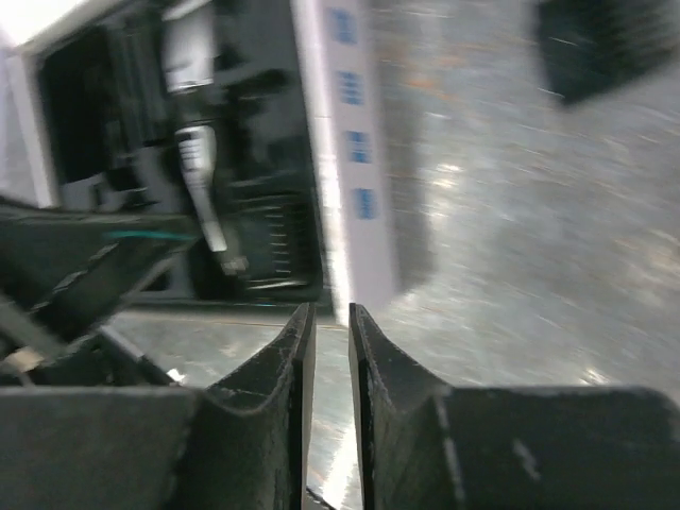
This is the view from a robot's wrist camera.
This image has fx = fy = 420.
How far forward, along the gripper's axis, is the black-and-silver clipper from the tips of the jaws in inches? No need to be exact. Reply in plain English.
Answer:
7 inches.
Figure out whether the black-and-silver clipper lies left or right of the hand. Reply in plain English.
Answer:
Left, that's it.
What forward distance along the gripper's pointing direction separates the fingertips from the box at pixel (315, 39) in inches? No need to be exact. Reply in plain English.
Answer:
Roughly 4 inches.
